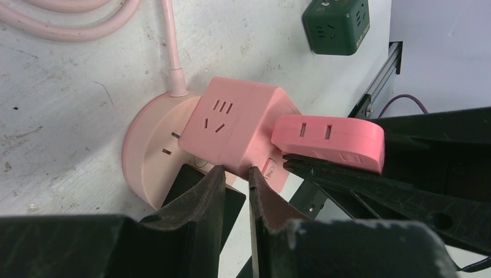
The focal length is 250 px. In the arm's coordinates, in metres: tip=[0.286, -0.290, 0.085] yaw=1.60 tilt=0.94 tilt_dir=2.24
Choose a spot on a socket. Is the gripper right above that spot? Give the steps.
Socket: at (154, 156)
Where the gripper would land: (235, 170)
Offset right in the image: about -0.022 m
Offset up in the image: about -0.001 m
Image right, in the arm's axes = (cos(yaw), sin(yaw)) = (cos(1.60), sin(1.60)) = (-0.029, 1.000)
Image up, in the arm's axes = (-sin(yaw), cos(yaw)) = (-1.000, -0.029)
Move = offset right * image right + offset up * image up = -0.022 * (-0.029, 1.000) + (-0.001) * (-1.000, -0.029) = (0.002, -0.022) m
Target = tip + move = (0.286, -0.290) + (0.002, -0.022) = (0.288, -0.312) m
Length of the move = sqrt(0.002^2 + (-0.022)^2) = 0.022 m
Lined up (within 0.02 m)? 0.022 >= 0.02, so no
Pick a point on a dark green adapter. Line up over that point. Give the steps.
Dark green adapter: at (334, 18)
Where the gripper would land: (235, 170)
Offset right in the image: about 0.195 m
Offset up in the image: about 0.095 m
Image right, in the arm's axes = (cos(yaw), sin(yaw)) = (cos(1.60), sin(1.60)) = (-0.029, 1.000)
Image up, in the arm's axes = (-sin(yaw), cos(yaw)) = (-1.000, -0.029)
Move = offset right * image right + offset up * image up = 0.195 * (-0.029, 1.000) + 0.095 * (-1.000, -0.029) = (-0.101, 0.192) m
Target = tip + move = (0.286, -0.290) + (-0.101, 0.192) = (0.185, -0.098) m
Length of the move = sqrt((-0.101)^2 + 0.192^2) = 0.217 m
Lined up before the move (within 0.02 m)? 0.217 >= 0.02, so no
